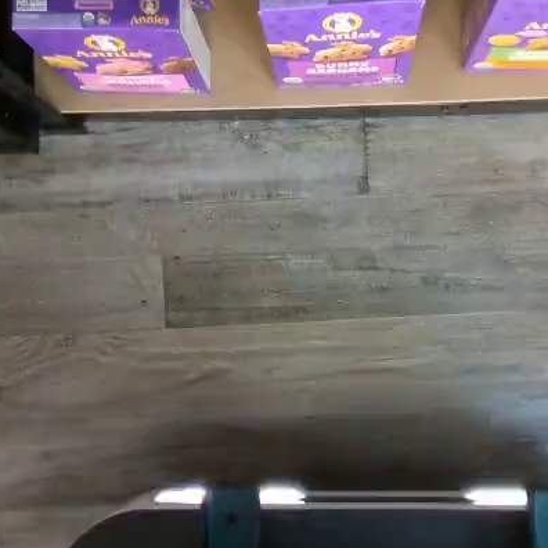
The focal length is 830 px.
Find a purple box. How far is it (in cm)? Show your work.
Location: (328, 36)
Opposite edges: (266, 38), (415, 38)
Size in the image = 415 − 266 = 149 px
Physical size ≈ 13.6 cm
Distance from the camera = focal length × physical size / size in the image = 830 × 13.6 / 149 = 75.8 cm
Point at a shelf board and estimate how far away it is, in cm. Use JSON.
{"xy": [245, 86], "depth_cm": 89.3}
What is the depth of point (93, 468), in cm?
95.2
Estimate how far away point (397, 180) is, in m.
0.96
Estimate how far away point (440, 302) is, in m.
0.95
